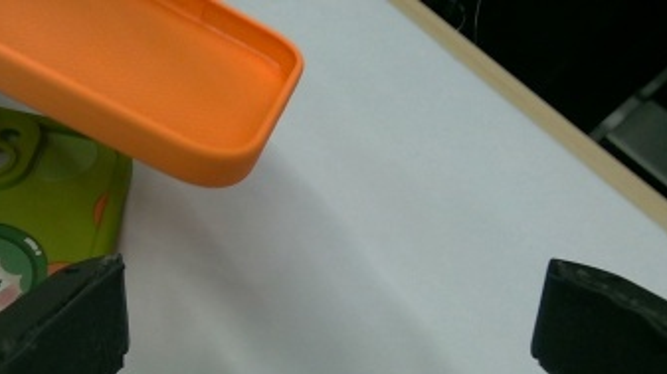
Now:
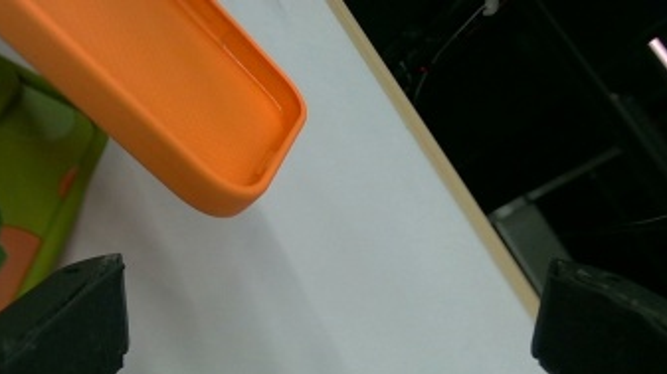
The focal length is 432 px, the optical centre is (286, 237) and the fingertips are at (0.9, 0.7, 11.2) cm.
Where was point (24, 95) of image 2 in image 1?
[52, 142]
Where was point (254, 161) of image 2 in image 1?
[249, 123]
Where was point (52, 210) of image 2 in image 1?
[91, 239]
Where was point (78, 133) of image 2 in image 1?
[102, 161]
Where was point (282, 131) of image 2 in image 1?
[279, 86]
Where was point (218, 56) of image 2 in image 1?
[201, 35]
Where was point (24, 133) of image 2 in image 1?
[54, 175]
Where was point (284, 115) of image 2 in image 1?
[282, 71]
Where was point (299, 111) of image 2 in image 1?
[295, 60]
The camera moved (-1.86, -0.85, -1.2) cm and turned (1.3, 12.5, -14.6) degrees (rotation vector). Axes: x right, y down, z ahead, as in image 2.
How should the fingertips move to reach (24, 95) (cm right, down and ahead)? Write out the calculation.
In image 1: (52, 142)
Lens distortion: small
Without the rotation = (52, 142) rotated by (-1.3, -12.5, 14.6) degrees = (-48, 61)
Shift in x = -48 − 24 = -72 px
Pixels from centre = -48 − 286 = -334 px
Depth = (focal length × move right − pixels from centre × move ahead) ÷ shift = (432 × (-1.86) − (-334) × (-1.2)) ÷ (-72) = (-803.52 − 400.8) ÷ (-72) = -1204.32 ÷ (-72) = 16.7 cm
Right of the camera = (x − centre x) × depth ÷ focal length = (24 − 286) × 16.7 ÷ 432 = -10.1 cm
Down from the camera = (y − centre y) × depth ÷ focal length = (95 − 237) × 16.7 ÷ 432 = -5.5 cm
Offset = (right, down, depth) − fingertips = (-10.1, -5.5, 16.7) − (0.9, 0.7, 11.2) = (-11.0, -6.2, 5.5) cm
Is that point where the fingertips would close? no
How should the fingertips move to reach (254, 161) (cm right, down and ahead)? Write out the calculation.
In image 1: (249, 123)
Lens distortion: small
Without the rotation = (249, 123) rotated by (-1.3, -12.5, 14.6) degrees = (183, 111)
Shift in x = 183 − 254 = -71 px
Pixels from centre = 183 − 286 = -103 px
Depth = (focal length × move right − pixels from centre × move ahead) ÷ shift = (432 × (-1.86) − (-103) × (-1.2)) ÷ (-71) = (-803.52 − 123.6) ÷ (-71) = -927.12 ÷ (-71) = 13.1 cm
Right of the camera = (x − centre x) × depth ÷ focal length = (254 − 286) × 13.1 ÷ 432 = -1.0 cm
Down from the camera = (y − centre y) × depth ÷ focal length = (161 − 237) × 13.1 ÷ 432 = -2.3 cm
Offset = (right, down, depth) − fingertips = (-1.0, -2.3, 13.1) − (0.9, 0.7, 11.2) = (-1.9, -3.0, 1.9) cm
Is that point where the fingertips would close? no
